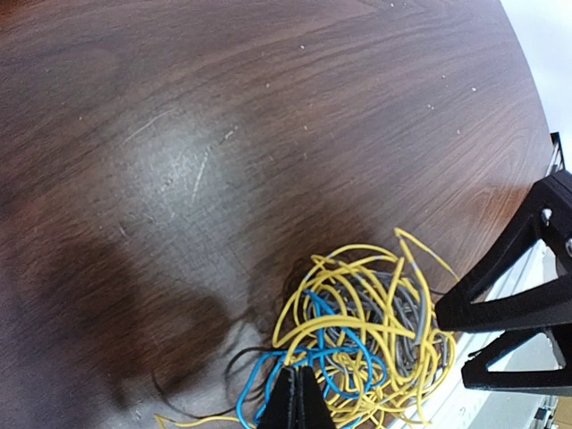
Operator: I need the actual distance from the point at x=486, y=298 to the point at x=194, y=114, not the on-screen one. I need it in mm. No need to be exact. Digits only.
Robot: 285
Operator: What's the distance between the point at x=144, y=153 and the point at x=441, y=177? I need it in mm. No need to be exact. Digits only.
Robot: 193
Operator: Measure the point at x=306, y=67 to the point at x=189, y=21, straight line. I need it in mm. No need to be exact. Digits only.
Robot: 65
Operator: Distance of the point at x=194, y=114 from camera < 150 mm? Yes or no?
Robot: yes
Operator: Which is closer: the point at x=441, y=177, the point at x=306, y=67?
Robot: point at x=306, y=67
